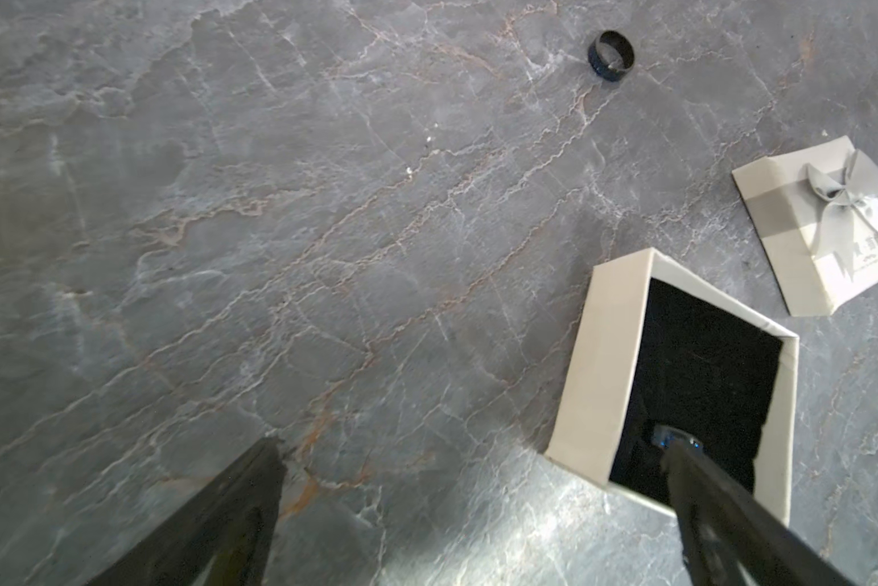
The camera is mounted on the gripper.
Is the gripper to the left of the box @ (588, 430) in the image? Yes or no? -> yes
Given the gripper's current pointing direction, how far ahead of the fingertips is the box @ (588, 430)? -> Approx. 20mm.
